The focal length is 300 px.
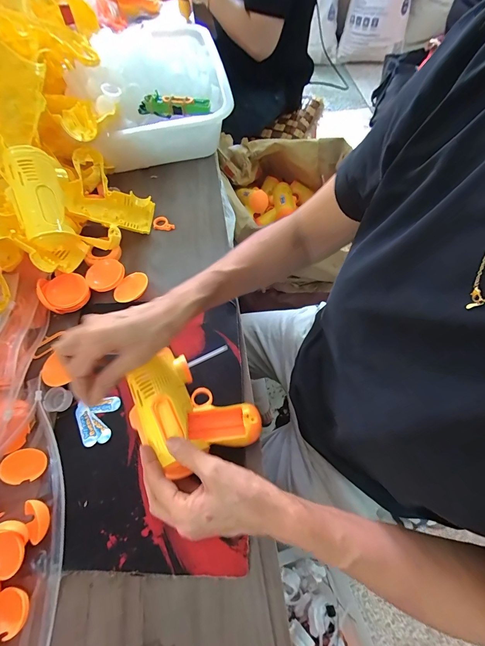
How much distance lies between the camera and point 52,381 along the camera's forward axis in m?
0.37

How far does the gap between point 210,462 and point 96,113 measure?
567 mm

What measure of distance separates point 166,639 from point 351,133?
214.8cm

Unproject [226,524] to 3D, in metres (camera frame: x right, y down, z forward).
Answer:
(-0.013, 0.166, 0.245)

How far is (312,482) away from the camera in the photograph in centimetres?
45.9

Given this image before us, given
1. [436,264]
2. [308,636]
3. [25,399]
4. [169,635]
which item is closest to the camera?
[436,264]

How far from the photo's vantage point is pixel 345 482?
1.380 ft

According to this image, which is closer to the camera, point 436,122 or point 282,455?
point 436,122

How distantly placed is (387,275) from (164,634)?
37.7 centimetres

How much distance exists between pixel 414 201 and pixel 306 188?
74.4 cm

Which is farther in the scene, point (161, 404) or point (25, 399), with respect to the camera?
point (25, 399)

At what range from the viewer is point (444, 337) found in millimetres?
185

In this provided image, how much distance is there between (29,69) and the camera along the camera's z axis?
42.3 cm

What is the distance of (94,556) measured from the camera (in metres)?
0.30

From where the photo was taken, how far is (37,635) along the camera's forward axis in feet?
0.91

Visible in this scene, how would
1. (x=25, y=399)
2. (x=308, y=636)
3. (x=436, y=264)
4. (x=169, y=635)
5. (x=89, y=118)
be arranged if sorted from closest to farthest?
(x=436, y=264), (x=169, y=635), (x=25, y=399), (x=308, y=636), (x=89, y=118)

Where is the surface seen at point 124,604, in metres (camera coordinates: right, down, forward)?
(-0.115, 0.274, 0.289)

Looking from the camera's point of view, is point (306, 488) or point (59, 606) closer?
point (59, 606)

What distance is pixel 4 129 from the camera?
42.4cm

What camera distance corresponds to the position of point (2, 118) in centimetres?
43.1

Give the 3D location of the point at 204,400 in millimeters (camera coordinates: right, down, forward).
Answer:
(-45, 91, 351)

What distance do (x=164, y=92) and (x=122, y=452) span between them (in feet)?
1.89

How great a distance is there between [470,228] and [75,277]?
1.508 ft
